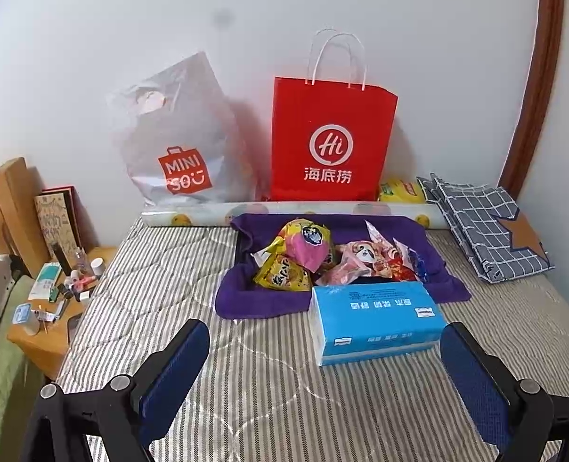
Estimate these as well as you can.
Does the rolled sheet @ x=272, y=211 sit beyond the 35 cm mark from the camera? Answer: yes
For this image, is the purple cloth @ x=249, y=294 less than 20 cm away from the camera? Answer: no
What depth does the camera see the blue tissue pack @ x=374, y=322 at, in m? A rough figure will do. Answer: 0.31 m
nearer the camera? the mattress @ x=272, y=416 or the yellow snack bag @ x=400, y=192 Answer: the mattress
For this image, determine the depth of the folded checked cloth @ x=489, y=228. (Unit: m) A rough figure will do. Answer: 0.54 m
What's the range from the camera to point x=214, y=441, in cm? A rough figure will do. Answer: 23 cm
